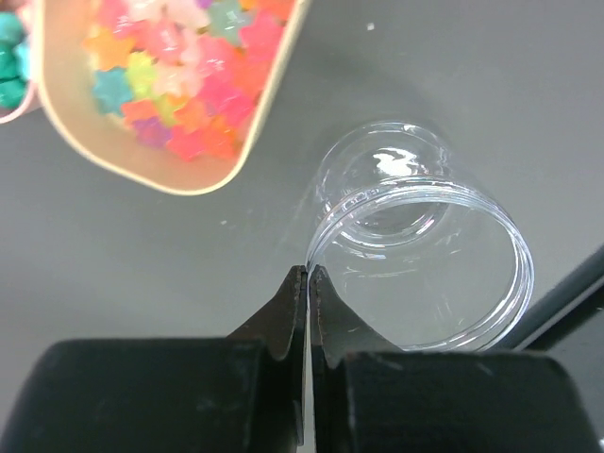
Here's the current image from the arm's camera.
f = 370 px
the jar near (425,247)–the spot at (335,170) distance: 0.079 metres
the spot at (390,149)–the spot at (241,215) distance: 0.106 metres
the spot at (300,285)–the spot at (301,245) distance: 0.139 metres
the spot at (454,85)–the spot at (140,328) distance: 0.308 metres
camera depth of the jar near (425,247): 0.242 metres
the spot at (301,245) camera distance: 0.257 metres
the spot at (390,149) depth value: 0.213 metres
